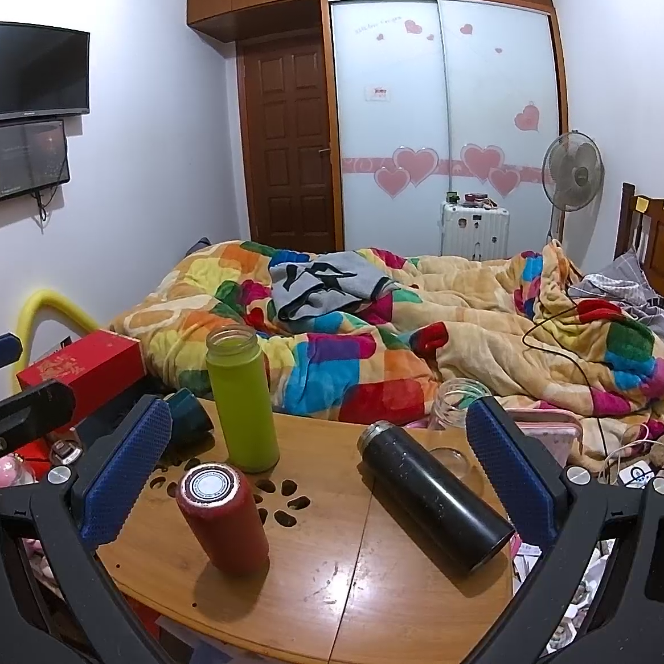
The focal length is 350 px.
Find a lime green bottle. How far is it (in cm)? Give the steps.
Position in the image: (241, 397)
Endpoints: (215, 405), (270, 394)
Size in pixels = sqrt((270 - 215)**2 + (405 - 394)**2) = 56 px
Actual size ~ 6.2 cm
Depth = focal length * actual size / size in pixels = 350 * 6.2 / 56 = 38.8 cm
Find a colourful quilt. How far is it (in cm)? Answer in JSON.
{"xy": [381, 333], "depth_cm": 76.7}
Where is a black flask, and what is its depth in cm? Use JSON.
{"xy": [432, 495], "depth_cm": 28.9}
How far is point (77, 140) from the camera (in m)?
1.25
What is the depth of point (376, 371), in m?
0.67
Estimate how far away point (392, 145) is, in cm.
201.3
